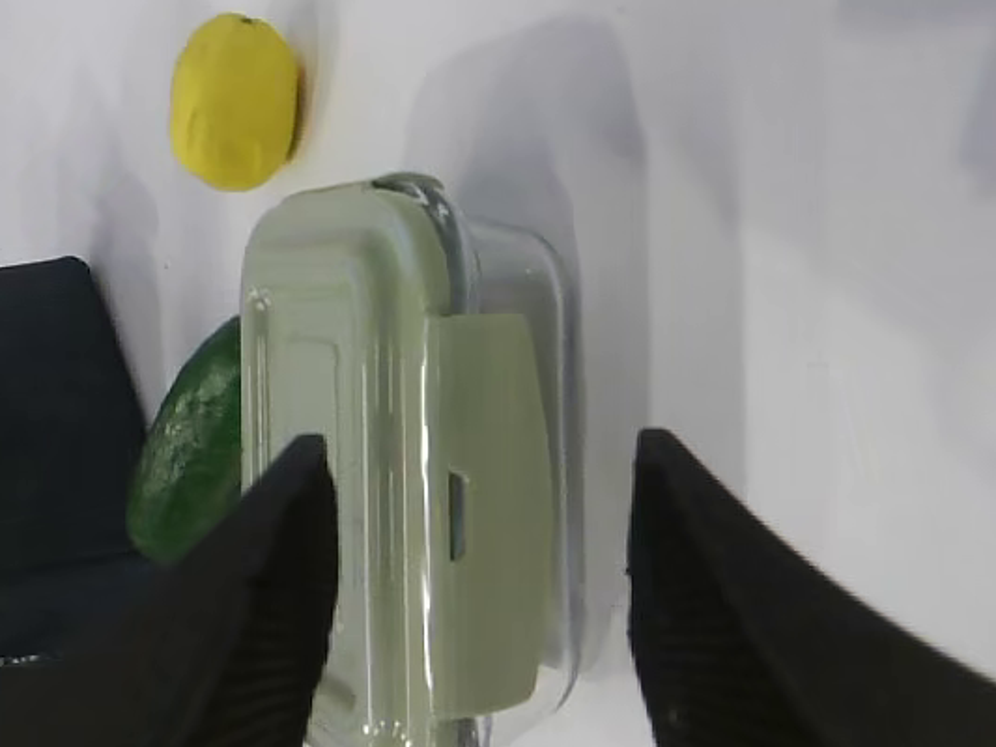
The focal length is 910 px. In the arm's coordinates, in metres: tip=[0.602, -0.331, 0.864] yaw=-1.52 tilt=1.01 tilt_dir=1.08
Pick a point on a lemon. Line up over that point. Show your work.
Lemon: at (234, 98)
Going straight down, the gripper lands at: (842, 444)
Offset right in the image ~ -0.216 m
Offset up in the image ~ 0.105 m
Image right, in the arm's axes = (cos(yaw), sin(yaw)) = (cos(-1.52), sin(-1.52)) = (0.051, -0.999)
Image up, in the arm's axes = (-sin(yaw), cos(yaw)) = (0.999, 0.051)
Move = offset right * image right + offset up * image up = -0.216 * (0.051, -0.999) + 0.105 * (0.999, 0.051) = (0.094, 0.221) m
Goal = tip + move = (0.602, -0.331) + (0.094, 0.221) = (0.696, -0.110) m
Length of the move = sqrt(0.094**2 + 0.221**2) = 0.240 m
Lined up before moving (within 0.02 m)? 0.240 >= 0.02, so no
